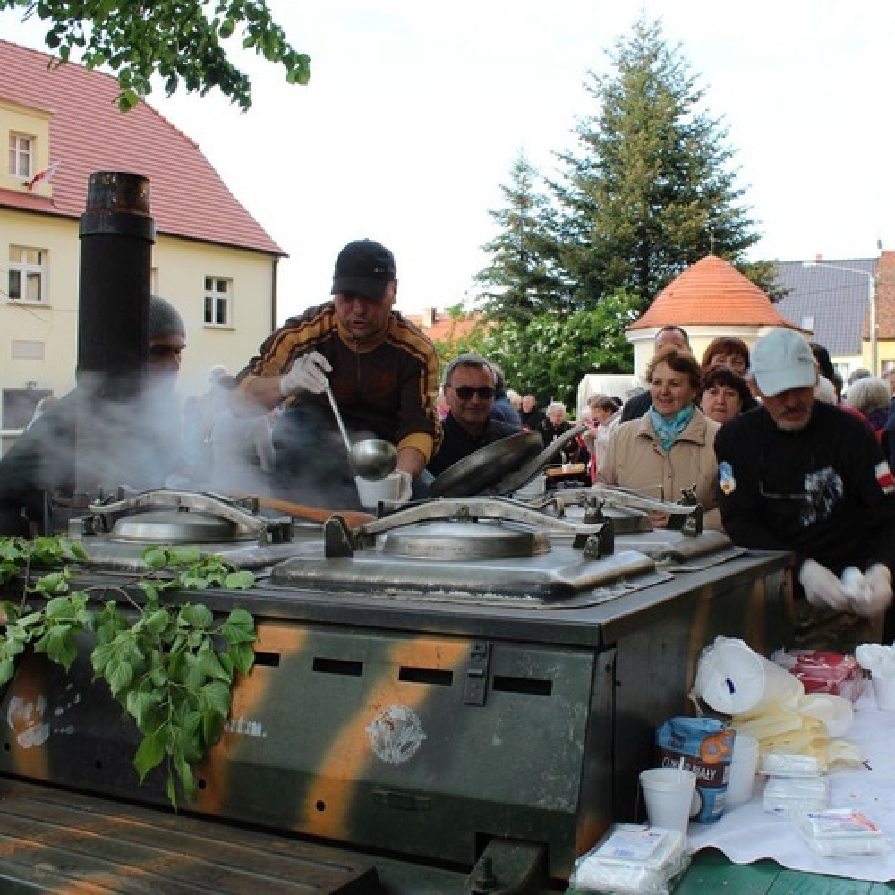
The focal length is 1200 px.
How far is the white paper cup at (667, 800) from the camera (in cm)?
228.1
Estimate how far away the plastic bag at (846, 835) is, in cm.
221.9
